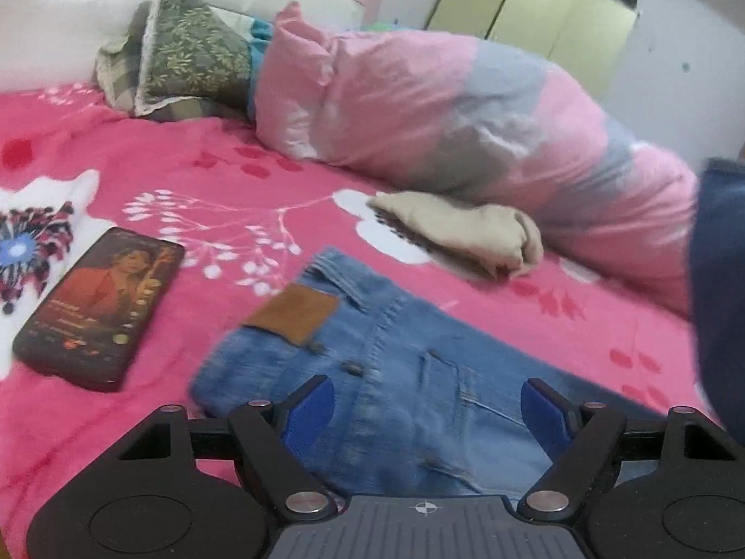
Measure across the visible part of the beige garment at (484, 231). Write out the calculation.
Physical size ≈ 20.9 cm
Edges: (414, 192), (539, 262)
Size in pixels = √((539 - 414)² + (262 - 192)²) = 143 px
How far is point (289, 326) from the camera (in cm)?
19.6
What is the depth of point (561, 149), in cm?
60.5
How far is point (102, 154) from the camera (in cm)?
31.9
